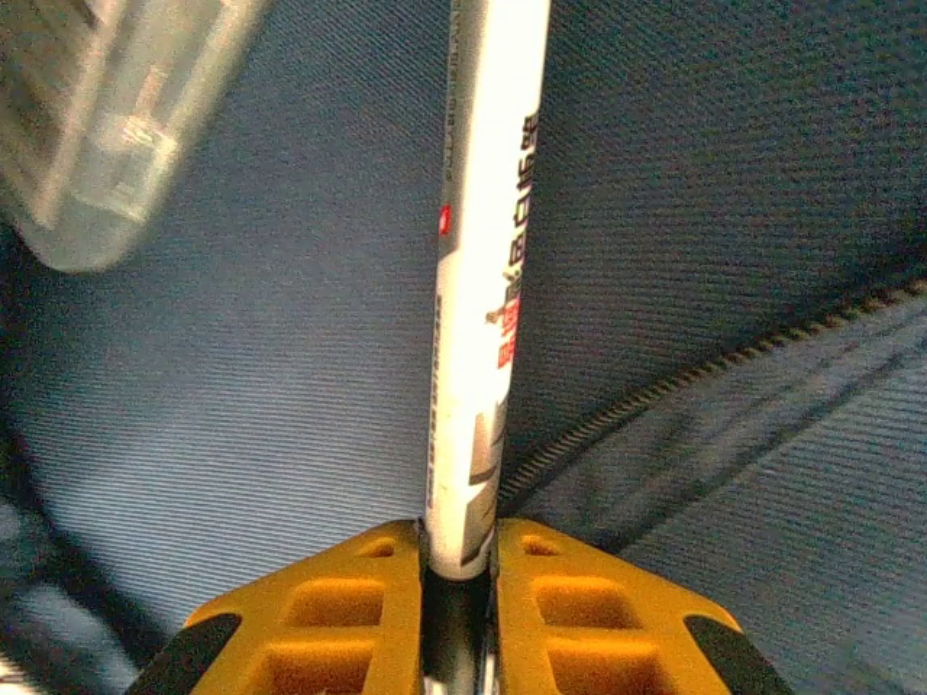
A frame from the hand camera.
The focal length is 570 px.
Operator: Straight-line distance, gripper fingertips to the white pen at (485, 246) (meters)? Number only.
Robot: 0.055
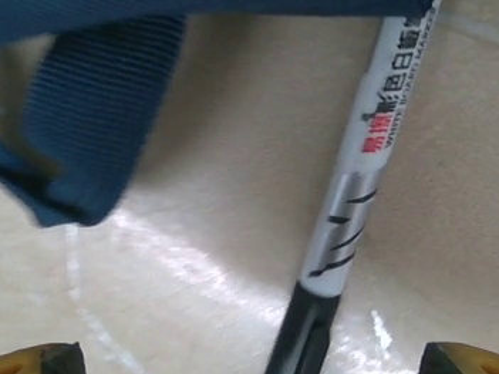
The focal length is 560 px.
Operator: Straight-line distance, gripper fingertips to the loose bag strap (meters)? Number only.
Robot: 0.054
